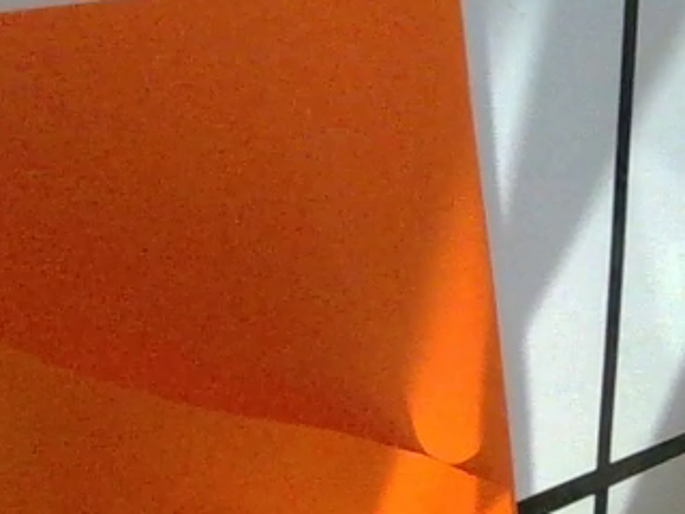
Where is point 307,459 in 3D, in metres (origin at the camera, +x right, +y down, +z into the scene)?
(-0.004, 0.021, 0.086)

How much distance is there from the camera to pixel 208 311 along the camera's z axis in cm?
7.8

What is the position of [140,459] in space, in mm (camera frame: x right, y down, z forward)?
(-18, 18, 74)

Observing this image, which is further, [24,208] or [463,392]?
[463,392]

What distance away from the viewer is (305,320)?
0.085 meters

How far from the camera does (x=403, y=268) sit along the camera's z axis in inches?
3.65

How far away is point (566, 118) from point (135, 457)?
0.074 m

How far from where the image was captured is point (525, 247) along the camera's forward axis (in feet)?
0.370

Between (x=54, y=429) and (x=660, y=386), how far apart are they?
106 millimetres

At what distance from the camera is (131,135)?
0.072 meters

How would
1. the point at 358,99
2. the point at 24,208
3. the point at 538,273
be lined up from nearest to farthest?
the point at 24,208, the point at 358,99, the point at 538,273

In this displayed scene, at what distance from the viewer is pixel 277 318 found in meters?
0.082

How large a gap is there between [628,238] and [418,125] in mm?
53

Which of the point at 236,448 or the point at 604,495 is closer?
the point at 236,448

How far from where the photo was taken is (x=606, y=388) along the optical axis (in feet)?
0.426

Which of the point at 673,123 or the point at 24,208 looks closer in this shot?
the point at 24,208

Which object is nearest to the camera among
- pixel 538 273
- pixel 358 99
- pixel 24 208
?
pixel 24 208

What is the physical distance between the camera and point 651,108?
0.130m

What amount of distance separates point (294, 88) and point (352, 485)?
0.041 m

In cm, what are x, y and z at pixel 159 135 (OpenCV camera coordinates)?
(-1.6, -1.0, 7.4)

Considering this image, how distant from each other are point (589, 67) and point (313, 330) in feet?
0.198

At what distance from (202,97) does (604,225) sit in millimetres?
71

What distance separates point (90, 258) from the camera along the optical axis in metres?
0.071
